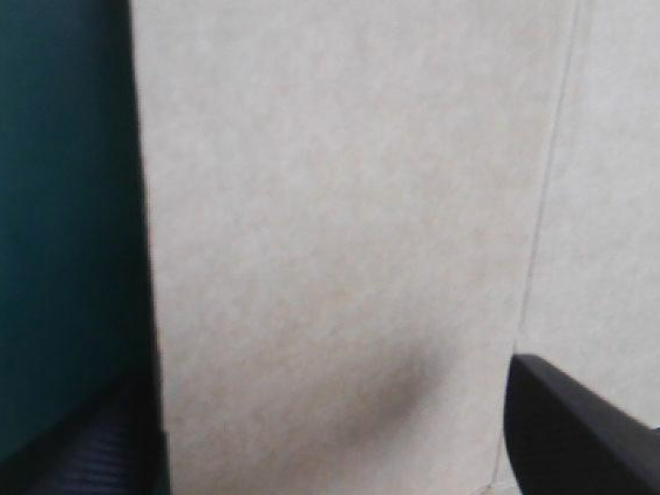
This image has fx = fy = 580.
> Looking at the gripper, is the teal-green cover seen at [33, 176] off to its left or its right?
left
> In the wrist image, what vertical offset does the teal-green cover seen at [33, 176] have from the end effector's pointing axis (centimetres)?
4.9 centimeters up
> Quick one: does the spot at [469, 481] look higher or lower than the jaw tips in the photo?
lower
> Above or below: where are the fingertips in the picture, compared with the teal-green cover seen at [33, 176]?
below
